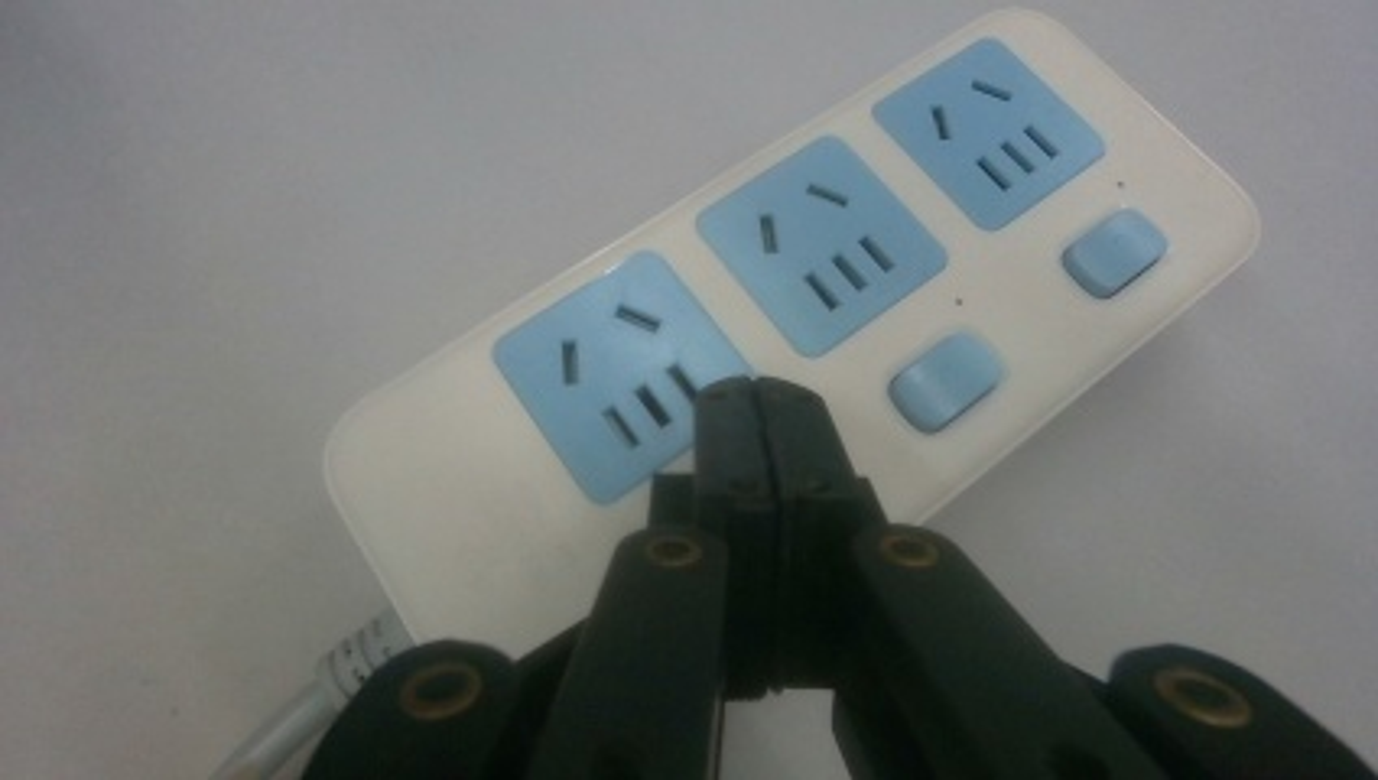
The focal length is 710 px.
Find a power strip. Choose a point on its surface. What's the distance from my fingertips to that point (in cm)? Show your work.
Where the fingertips would meet: at (743, 431), depth ≈ 11.2 cm
Power strip: at (931, 264), depth ≈ 12.5 cm
Ahead = object depth - fingertip depth = 12.5 - 11.2 = 1.3 cm
Right of the fingertips ≈ 3.4 cm
Down from the fingertips ≈ -2.9 cm
Total distance = √(ahead² + right² + down²) = √(1.3² + 3.4² + (-2.9)²) = 4.7 cm
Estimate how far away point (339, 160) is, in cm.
16.5
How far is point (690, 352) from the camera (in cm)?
12.0
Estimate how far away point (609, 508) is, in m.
0.111
